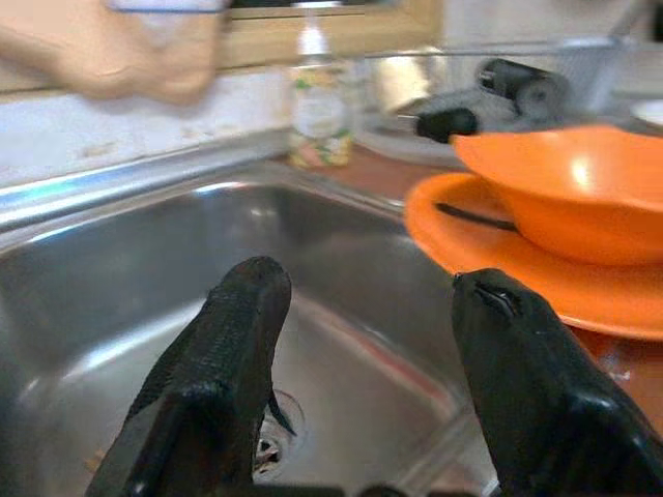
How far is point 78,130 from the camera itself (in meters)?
0.45

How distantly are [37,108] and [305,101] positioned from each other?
0.895ft

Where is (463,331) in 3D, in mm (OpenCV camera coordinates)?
(29, 19, 95)

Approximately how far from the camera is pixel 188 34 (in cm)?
46.9

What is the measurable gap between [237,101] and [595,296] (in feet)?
1.56

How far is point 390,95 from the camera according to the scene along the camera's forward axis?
588 mm

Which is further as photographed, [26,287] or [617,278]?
[26,287]

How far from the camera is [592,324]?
18.9 centimetres

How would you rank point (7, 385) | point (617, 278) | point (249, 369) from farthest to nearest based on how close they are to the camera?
point (7, 385), point (617, 278), point (249, 369)

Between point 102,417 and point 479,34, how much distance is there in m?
0.90

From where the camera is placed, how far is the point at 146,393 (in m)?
0.06

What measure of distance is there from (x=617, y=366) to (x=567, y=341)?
0.539ft

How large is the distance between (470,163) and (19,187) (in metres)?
0.43

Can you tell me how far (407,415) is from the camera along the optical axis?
38.7 cm

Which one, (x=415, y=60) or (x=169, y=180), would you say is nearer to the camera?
(x=169, y=180)

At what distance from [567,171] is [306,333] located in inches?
12.07

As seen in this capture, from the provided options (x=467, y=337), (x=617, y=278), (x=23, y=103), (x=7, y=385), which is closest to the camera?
(x=467, y=337)

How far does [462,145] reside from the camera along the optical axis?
30.1 centimetres

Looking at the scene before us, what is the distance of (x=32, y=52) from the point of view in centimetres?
39.6

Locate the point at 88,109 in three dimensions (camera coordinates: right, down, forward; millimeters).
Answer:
(-264, -151, 445)

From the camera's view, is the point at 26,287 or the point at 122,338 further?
the point at 122,338

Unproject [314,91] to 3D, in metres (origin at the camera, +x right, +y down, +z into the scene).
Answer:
(-0.023, -0.180, 0.476)

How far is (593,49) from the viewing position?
1.931 ft
